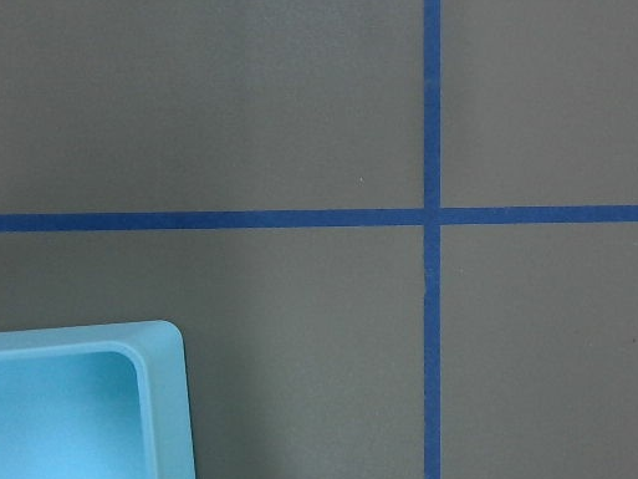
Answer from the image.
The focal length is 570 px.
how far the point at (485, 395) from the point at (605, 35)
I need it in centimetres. 22.7 centimetres
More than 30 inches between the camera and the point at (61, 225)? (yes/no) no
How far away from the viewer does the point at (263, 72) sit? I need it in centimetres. 33.6 centimetres
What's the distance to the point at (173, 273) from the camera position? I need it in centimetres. 34.0 centimetres
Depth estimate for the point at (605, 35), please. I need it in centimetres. 33.6 centimetres
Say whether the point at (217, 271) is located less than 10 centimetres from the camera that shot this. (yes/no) no
